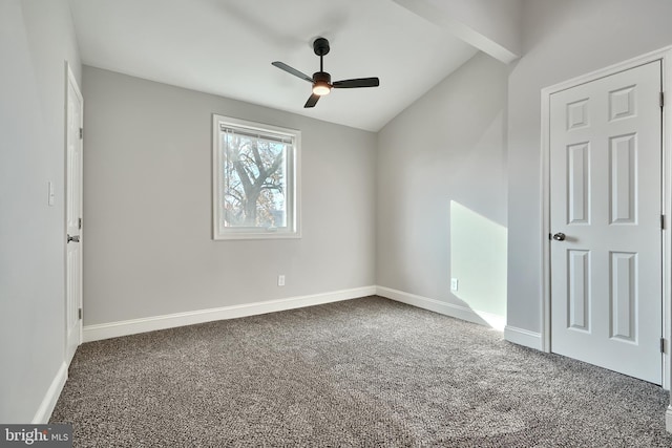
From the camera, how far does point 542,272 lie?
2.72 m

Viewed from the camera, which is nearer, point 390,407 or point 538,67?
point 390,407

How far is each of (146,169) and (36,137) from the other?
5.15ft

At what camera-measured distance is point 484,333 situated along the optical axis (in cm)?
318

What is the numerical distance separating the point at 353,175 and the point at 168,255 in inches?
97.2

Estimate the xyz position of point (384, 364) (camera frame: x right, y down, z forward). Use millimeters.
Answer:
(354, 1019, 2459)

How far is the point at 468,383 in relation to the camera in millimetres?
2162

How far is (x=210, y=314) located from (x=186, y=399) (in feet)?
5.24

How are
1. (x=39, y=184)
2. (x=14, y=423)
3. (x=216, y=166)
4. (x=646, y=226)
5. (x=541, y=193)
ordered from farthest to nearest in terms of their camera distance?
1. (x=216, y=166)
2. (x=541, y=193)
3. (x=646, y=226)
4. (x=39, y=184)
5. (x=14, y=423)

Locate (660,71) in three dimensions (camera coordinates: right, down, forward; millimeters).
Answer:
(2044, -958, 2135)

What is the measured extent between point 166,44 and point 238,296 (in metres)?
2.45

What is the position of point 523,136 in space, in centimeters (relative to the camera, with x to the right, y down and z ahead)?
(157, -73, 284)

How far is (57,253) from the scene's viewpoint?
6.59ft

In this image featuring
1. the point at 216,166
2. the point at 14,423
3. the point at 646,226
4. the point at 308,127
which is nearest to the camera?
the point at 14,423

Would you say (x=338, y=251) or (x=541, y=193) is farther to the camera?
(x=338, y=251)

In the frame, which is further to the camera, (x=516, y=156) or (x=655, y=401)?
(x=516, y=156)

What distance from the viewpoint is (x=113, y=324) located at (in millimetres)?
2996

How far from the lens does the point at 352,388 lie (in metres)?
2.09

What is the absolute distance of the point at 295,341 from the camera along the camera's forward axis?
2.95 meters

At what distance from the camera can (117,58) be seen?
113 inches

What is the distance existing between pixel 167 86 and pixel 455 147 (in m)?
3.02

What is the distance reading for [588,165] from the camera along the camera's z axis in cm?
247

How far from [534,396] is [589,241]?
1199 mm
